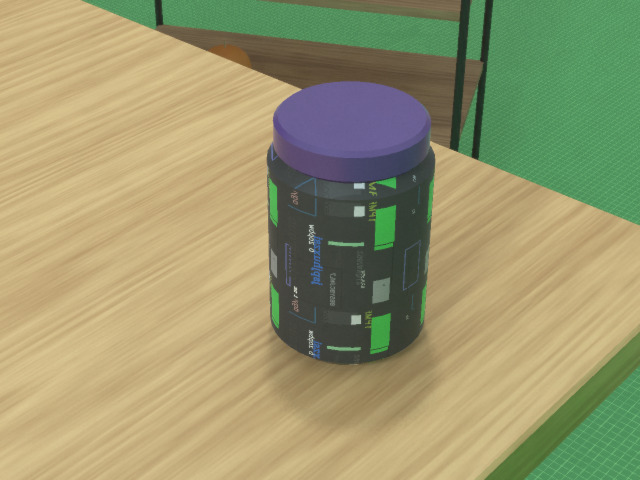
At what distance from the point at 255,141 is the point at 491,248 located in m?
0.170

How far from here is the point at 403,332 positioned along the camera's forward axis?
529 millimetres

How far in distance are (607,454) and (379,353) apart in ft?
3.094

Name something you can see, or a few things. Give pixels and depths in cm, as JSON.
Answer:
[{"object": "jar", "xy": [349, 221], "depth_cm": 48.5}]

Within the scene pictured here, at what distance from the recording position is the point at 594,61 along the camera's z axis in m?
2.289

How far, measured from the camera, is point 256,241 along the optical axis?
618 mm

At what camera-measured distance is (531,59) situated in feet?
7.528

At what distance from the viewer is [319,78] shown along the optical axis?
175.0 centimetres

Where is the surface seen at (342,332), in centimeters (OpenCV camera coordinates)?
(1.0, 4.0, 51.7)

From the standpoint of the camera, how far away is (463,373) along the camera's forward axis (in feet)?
1.741

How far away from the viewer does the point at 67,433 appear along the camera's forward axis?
49.7 centimetres

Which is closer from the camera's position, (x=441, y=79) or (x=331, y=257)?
(x=331, y=257)

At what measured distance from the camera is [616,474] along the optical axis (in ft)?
4.483

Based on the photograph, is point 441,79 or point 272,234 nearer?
point 272,234

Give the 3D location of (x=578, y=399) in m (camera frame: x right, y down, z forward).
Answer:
(0.116, 0.071, 0.530)

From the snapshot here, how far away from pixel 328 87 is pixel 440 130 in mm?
1115

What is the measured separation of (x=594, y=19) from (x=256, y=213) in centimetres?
196.6

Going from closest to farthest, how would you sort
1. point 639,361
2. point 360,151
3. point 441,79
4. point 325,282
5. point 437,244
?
1. point 360,151
2. point 325,282
3. point 639,361
4. point 437,244
5. point 441,79
